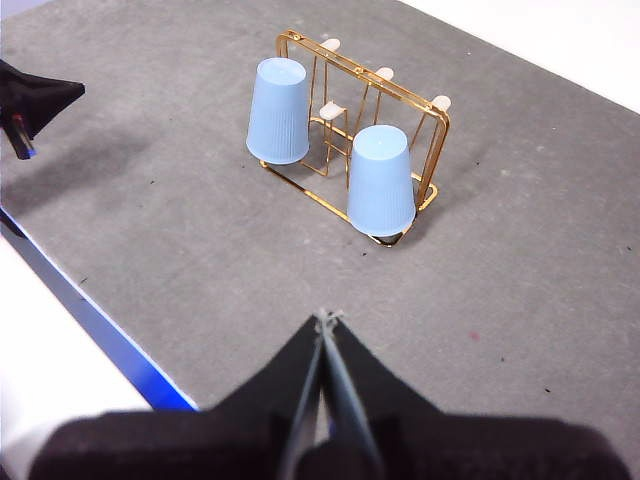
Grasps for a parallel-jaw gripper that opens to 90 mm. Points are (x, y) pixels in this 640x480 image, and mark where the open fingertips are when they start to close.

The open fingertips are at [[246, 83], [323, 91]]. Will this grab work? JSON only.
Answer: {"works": true}

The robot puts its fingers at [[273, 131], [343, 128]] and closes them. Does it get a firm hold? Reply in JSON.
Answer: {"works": false, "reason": "misses"}

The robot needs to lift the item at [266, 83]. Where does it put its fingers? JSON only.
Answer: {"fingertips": [[248, 95], [311, 104]]}

